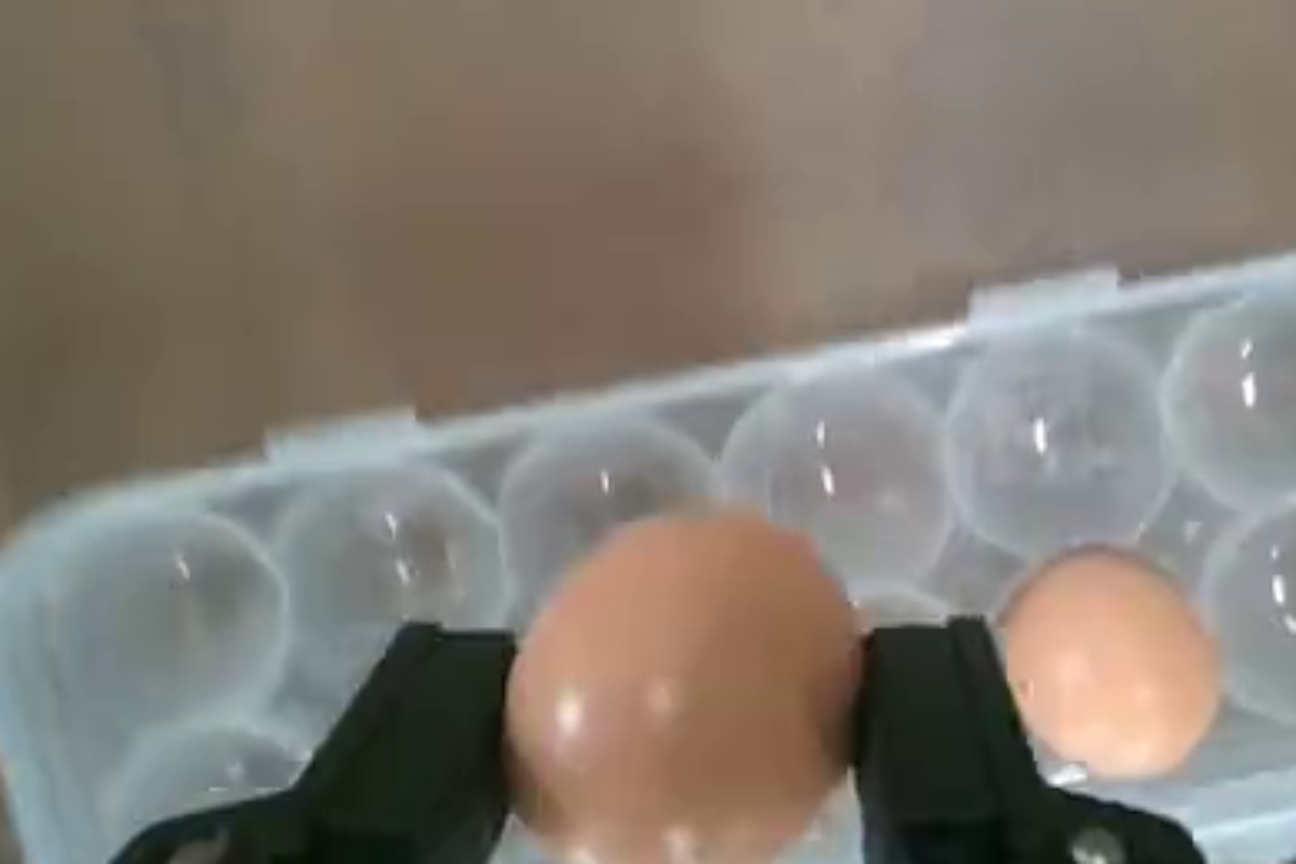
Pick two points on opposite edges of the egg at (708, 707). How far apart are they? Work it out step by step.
Actual size ≈ 3.3 cm
Edge pixels: (506, 707), (852, 707)
Size in pixels = 852 - 506 = 346 px
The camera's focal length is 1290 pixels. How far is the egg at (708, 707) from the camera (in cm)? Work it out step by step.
Distance from the camera = focal length · actual size / size in pixels = 1290 · 3.3 / 346 = 12.3 cm
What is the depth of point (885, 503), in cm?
27.6
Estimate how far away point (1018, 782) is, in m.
0.104
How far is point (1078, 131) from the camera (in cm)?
28.9
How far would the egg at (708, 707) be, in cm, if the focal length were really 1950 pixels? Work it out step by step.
Distance from the camera = focal length · actual size / size in pixels = 1950 · 3.3 / 346 = 18.6 cm
